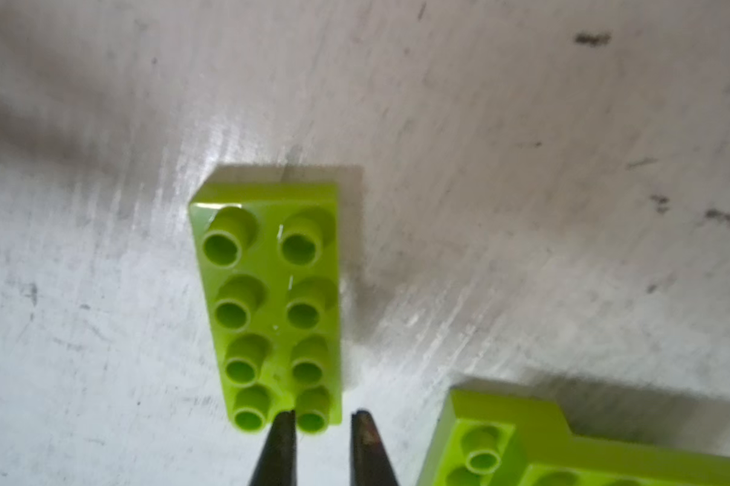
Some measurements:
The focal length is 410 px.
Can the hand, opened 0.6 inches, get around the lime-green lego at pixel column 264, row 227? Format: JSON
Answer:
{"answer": false}
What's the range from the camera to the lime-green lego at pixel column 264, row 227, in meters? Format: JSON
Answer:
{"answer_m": 0.092}
